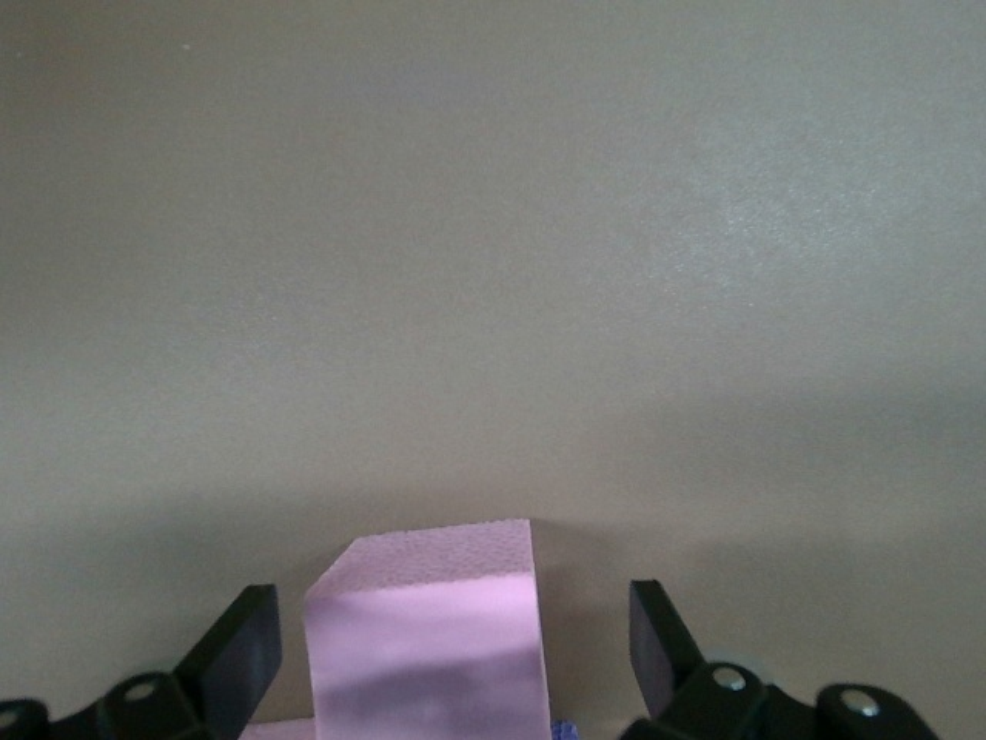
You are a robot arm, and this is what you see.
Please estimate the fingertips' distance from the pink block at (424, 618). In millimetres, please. 19 millimeters
